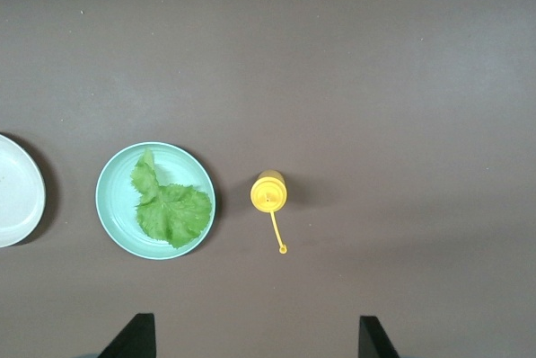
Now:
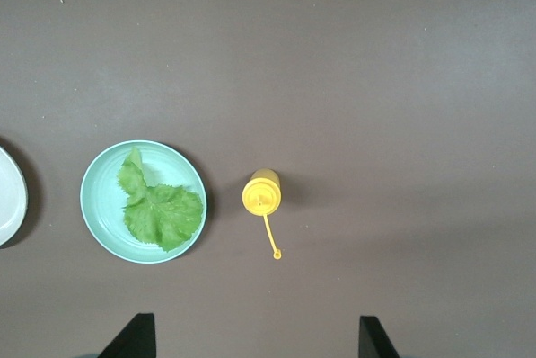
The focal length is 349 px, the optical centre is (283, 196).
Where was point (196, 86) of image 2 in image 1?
[206, 92]
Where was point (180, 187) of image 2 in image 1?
[190, 187]
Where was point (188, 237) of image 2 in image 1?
[197, 235]
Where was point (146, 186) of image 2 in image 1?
[158, 185]
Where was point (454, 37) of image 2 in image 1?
[449, 46]
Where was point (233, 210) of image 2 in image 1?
[241, 207]
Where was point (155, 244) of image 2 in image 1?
[166, 241]
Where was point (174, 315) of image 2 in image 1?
[183, 309]
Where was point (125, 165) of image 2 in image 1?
[138, 165]
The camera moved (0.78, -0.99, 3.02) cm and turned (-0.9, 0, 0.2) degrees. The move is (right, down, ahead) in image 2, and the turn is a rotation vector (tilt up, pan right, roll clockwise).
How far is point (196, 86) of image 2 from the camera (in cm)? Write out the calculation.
Same point in image 1: (206, 92)
Lens distortion: small
Without the rotation = (206, 92) rotated by (0.9, 0, -0.2) degrees = (205, 86)
Shift in x = 205 - 196 = 9 px, too small to triangulate
Estimated depth ≈ 53.4 cm
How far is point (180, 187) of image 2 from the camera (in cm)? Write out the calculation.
Same point in image 1: (190, 187)
Lens distortion: small
Without the rotation = (190, 187) rotated by (0.9, 0, -0.2) degrees = (190, 182)
Shift in x = 190 - 180 = 10 px
Pixels from centre = 190 - 283 = -93 px
Depth = (focal length · move right - pixels from centre · move ahead) / shift = (349 · 0.78 - (-93) · 3.02) / 10 = (272.22 - (-280.86)) / 10 = 553.08 / 10 = 55.3 cm
